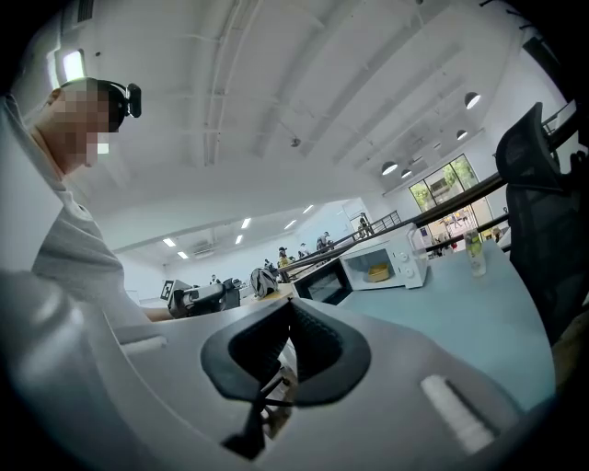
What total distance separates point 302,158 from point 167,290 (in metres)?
4.340

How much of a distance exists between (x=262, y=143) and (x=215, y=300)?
3400 mm

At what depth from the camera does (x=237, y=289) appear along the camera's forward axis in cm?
194.1

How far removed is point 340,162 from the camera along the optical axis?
14.633ft

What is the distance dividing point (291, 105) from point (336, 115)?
3.885ft

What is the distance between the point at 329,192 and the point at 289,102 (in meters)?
2.535

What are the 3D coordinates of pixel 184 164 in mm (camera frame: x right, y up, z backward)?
(-2095, 1293, -2197)

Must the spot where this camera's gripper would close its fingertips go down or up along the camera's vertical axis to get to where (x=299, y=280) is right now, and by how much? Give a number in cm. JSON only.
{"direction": "down", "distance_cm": 20.0}

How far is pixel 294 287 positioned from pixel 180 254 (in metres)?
5.793

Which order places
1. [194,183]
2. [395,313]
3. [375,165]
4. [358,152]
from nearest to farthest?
[395,313]
[194,183]
[358,152]
[375,165]

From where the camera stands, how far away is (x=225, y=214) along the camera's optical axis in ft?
7.531

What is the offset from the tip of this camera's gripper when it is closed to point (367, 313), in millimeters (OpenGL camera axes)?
(350, -321, -419)

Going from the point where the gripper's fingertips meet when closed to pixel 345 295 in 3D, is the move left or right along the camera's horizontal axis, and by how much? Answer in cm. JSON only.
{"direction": "right", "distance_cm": 33.6}

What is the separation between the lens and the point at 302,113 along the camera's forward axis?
2.444 m

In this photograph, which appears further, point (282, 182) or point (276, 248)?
point (276, 248)

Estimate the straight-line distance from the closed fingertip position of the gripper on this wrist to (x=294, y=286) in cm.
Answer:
60.3

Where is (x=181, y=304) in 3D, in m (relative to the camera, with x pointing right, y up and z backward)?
(-0.246, -0.169, -0.243)

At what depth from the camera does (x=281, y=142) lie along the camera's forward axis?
305.1 centimetres

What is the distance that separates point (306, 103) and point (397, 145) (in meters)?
3.906

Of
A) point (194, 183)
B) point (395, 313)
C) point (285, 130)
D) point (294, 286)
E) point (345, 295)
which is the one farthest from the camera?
point (285, 130)

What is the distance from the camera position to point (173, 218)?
1.817 m

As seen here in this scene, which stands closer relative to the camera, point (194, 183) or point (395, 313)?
point (395, 313)

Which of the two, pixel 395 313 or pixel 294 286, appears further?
pixel 294 286

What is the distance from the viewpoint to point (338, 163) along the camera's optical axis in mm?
4496

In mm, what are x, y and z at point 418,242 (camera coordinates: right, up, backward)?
(643, -63, -561)

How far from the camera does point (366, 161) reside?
4466mm

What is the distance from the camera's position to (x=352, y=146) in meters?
3.754
